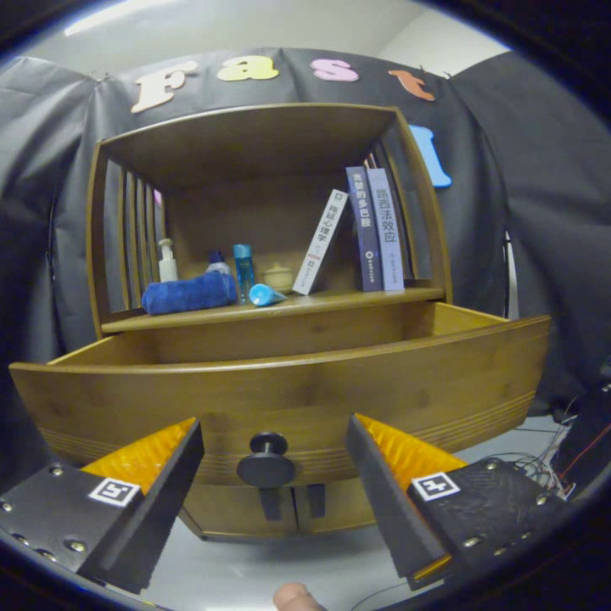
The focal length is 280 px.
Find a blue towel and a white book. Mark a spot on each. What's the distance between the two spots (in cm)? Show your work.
Blue towel: pixel (207, 291), depth ~ 47.1 cm
White book: pixel (339, 198), depth ~ 50.4 cm
Offset in the image plane ~ 33.3 cm
Depth offset = 50.4 - 47.1 = 3.3 cm
Distance = sqrt(offset in the image plane**2 + depth offset**2) = sqrt(33.3**2 + 3.3**2) = 33.5 cm
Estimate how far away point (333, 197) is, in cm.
50.7
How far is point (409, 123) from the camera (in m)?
0.685
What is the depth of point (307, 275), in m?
0.548
